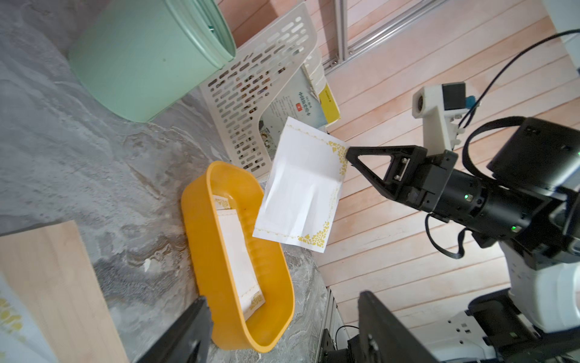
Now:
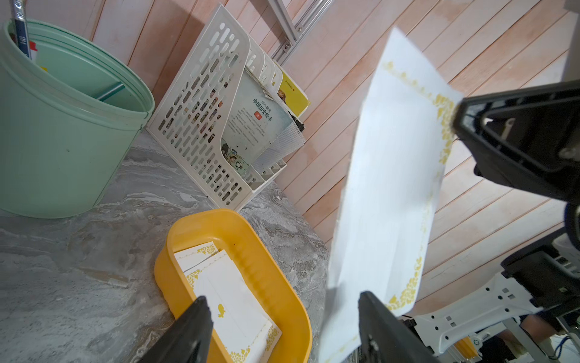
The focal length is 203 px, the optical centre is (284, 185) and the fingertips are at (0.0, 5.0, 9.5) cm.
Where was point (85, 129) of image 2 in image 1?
[186, 47]
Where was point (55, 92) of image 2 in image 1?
[181, 6]
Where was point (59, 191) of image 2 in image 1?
[136, 92]
